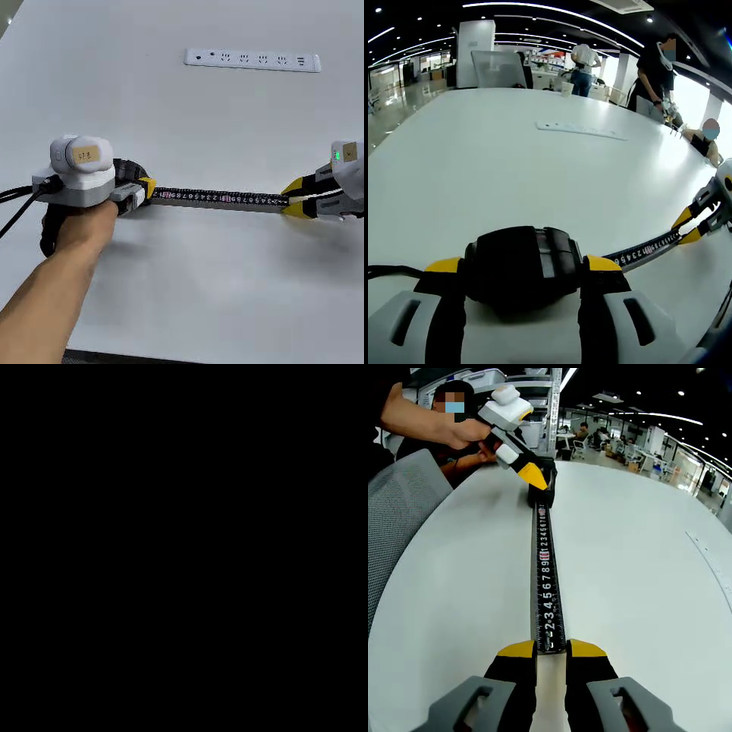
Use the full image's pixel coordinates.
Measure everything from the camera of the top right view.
| 3D distance between point <504, 91> and point <644, 112> | 111.5 centimetres |
| point <504, 91> distance from viewpoint | 74.0 centimetres |
| point <395, 153> range from camera | 23.1 centimetres |
| point <615, 96> distance to camera | 479.9 centimetres |
| real distance point <395, 153> to point <485, 186> | 26.3 centimetres |
